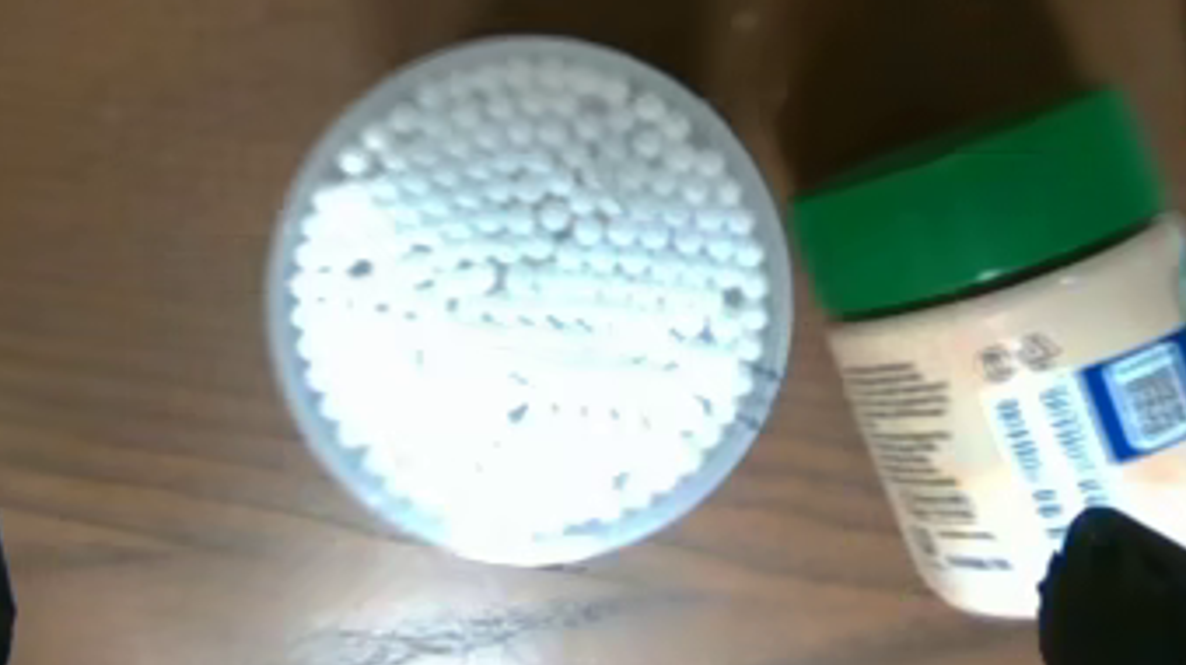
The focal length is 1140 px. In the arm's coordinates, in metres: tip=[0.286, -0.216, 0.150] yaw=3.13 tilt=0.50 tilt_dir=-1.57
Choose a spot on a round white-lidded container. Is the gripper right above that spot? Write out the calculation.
Round white-lidded container: pixel (526, 267)
Spot straight below the gripper: (512, 414)
Error right in the picture ~ 0.002 m
Error up in the picture ~ 0.023 m
Picture right, in the arm's axes = (cos(yaw), sin(yaw)) = (cos(3.13), sin(3.13)) = (-1.000, 0.012)
Picture up, in the arm's axes = (-sin(yaw), cos(yaw)) = (-0.012, -1.000)
Move = error right * picture right + error up * picture up = 0.002 * (-1.000, 0.012) + 0.023 * (-0.012, -1.000) = (-0.002, -0.023) m
New position = tip + move = (0.286, -0.216) + (-0.002, -0.023) = (0.284, -0.239) m
Length of the move = sqrt((-0.002)**2 + (-0.023)**2) = 0.023 m
Lined up (within 0.02 m)? 0.023 >= 0.02, so no
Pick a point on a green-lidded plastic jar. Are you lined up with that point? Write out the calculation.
Green-lidded plastic jar: pixel (1047, 407)
Spot straight below the gripper: (512, 414)
Error right in the picture ~ 0.088 m
Error up in the picture ~ 0.000 m
Picture right, in the arm's axes = (cos(yaw), sin(yaw)) = (cos(3.13), sin(3.13)) = (-1.000, 0.012)
Picture up, in the arm's axes = (-sin(yaw), cos(yaw)) = (-0.012, -1.000)
Move = error right * picture right + error up * picture up = 0.088 * (-1.000, 0.012) + 0.000 * (-0.012, -1.000) = (-0.088, 0.001) m
New position = tip + move = (0.286, -0.216) + (-0.088, 0.001) = (0.198, -0.215) m
Length of the move = sqrt((-0.088)**2 + 0.001**2) = 0.088 m
Lined up (within 0.02 m)? 0.088 >= 0.02, so no
